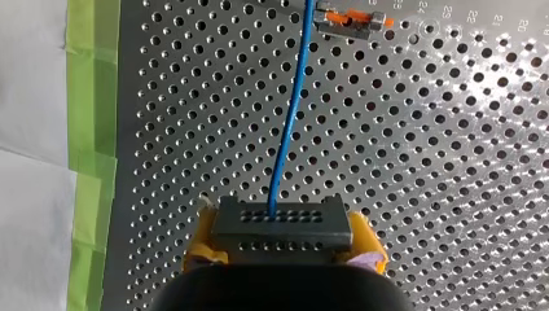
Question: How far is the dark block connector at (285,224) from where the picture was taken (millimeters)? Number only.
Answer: 121

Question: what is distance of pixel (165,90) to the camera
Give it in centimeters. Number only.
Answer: 36.4

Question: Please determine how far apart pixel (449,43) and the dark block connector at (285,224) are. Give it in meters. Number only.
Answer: 0.271

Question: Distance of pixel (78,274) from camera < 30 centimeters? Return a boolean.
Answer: False

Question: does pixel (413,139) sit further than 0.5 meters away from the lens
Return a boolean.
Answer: False

